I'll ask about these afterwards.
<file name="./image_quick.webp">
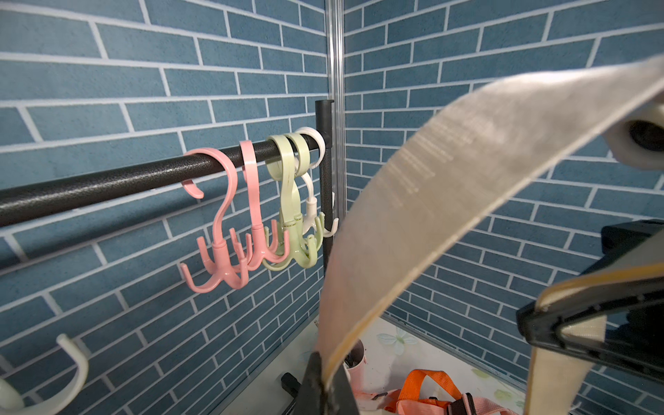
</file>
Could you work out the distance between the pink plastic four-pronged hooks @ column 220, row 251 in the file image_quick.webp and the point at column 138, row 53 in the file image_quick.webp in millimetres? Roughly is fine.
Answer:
around 315 mm
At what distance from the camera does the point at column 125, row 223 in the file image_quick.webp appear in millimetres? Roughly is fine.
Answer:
around 356 mm
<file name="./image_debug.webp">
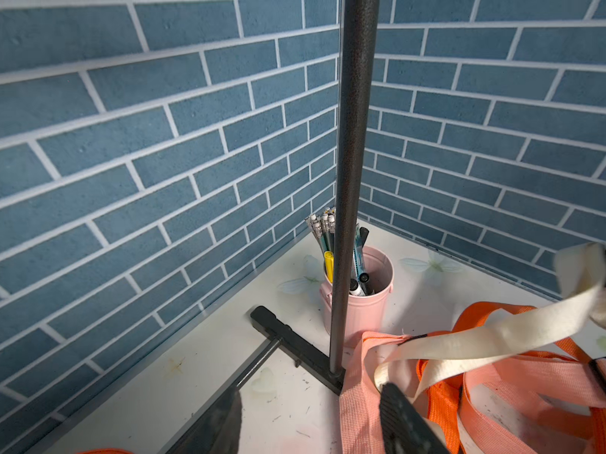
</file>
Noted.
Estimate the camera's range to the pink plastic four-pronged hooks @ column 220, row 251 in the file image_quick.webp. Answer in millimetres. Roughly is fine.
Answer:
around 207 mm
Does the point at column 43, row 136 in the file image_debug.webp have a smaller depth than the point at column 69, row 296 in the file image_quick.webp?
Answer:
yep
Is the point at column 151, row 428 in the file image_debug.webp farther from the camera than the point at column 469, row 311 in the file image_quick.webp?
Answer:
nope
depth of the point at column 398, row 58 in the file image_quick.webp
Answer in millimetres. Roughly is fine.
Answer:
around 524 mm
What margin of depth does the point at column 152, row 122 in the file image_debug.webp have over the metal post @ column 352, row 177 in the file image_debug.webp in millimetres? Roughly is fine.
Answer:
around 141 mm
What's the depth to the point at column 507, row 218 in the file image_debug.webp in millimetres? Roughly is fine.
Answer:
around 446 mm
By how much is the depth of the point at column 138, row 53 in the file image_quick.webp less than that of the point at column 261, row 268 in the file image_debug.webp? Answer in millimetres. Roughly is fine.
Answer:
194 mm
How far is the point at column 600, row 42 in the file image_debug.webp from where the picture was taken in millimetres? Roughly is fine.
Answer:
around 301 mm
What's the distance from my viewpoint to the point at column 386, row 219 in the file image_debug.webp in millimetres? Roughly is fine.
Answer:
around 628 mm
